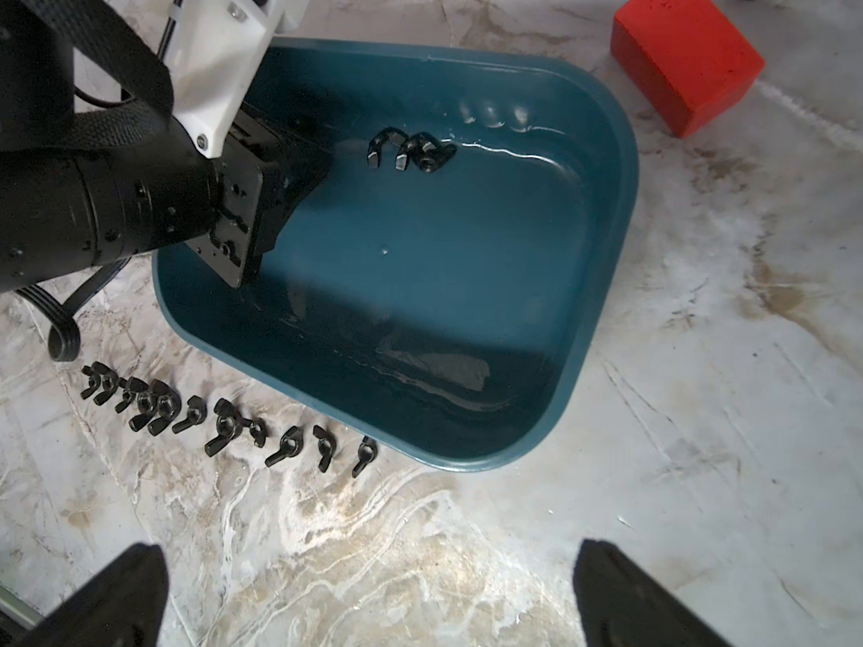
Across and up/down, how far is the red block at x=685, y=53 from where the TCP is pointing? 5.2 inches to the right, 3.9 inches up
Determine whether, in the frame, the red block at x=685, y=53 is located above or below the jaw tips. above
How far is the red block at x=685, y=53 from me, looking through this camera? 7.2 inches
